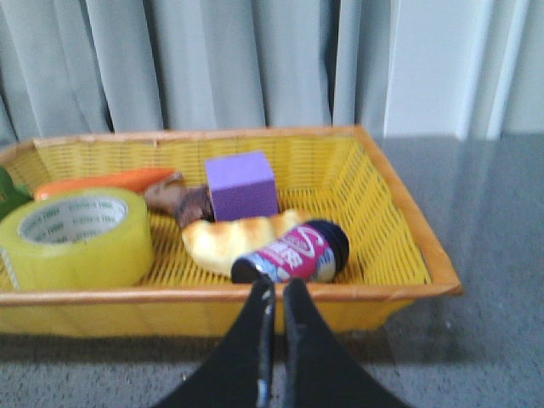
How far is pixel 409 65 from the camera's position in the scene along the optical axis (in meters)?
0.61

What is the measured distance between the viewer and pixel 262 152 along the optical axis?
420 millimetres

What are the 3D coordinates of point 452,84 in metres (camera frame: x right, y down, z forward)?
(0.261, -0.163, 0.617)

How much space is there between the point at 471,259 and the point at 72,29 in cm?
57.2

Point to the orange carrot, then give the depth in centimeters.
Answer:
[103,180], 42.9 centimeters

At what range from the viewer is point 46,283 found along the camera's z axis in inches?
11.43

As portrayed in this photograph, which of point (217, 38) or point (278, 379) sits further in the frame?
point (217, 38)

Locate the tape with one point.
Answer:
(77,239)

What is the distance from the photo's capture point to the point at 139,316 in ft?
0.81

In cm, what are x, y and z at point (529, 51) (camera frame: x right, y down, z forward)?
(35.6, -20.2, 58.9)

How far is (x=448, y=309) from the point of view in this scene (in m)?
0.31

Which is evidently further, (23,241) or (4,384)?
(23,241)

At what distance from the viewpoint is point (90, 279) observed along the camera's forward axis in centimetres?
29.8

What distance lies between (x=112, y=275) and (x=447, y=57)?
1.748 ft

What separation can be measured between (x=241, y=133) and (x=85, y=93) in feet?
0.95

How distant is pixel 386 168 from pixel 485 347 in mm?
150

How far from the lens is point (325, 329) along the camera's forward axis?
3.34 inches

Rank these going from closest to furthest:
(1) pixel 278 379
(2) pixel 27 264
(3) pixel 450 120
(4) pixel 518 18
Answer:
(1) pixel 278 379
(2) pixel 27 264
(4) pixel 518 18
(3) pixel 450 120

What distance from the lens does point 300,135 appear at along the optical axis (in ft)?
1.50

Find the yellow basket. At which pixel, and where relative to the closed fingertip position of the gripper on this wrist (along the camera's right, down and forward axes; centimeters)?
(357, 293), offset (4.2, 1.9, 9.8)
